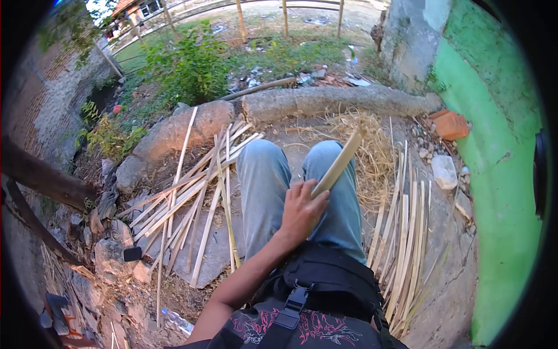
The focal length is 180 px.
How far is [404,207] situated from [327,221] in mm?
687

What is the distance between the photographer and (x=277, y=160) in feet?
1.484

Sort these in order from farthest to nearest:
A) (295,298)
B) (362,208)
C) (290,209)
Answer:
(362,208)
(290,209)
(295,298)

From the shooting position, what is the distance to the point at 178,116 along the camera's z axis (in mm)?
1092

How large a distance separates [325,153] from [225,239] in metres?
0.635

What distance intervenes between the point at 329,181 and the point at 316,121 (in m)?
0.794

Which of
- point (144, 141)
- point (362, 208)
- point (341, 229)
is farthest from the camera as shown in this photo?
point (144, 141)

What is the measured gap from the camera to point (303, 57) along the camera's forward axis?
124.7 cm

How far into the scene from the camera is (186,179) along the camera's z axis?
95.2 cm

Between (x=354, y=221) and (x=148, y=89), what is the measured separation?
3.325 metres

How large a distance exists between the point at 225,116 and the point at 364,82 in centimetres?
173.6

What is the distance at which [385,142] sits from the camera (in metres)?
0.914

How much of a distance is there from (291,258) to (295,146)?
773 millimetres

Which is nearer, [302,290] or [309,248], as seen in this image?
[302,290]

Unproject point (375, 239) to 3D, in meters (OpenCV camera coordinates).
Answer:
(0.506, 0.317, 0.742)

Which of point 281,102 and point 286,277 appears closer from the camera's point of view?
point 286,277

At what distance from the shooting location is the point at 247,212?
450 mm

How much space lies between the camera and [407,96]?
1.060 m

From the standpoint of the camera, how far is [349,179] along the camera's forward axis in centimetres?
42.7

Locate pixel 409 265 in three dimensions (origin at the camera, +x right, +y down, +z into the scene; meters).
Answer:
(0.687, 0.456, 0.620)

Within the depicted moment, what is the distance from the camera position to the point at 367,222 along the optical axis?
79.1 centimetres

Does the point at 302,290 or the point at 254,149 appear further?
the point at 254,149

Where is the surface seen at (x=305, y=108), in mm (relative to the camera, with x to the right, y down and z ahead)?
(215, -431, 1107)
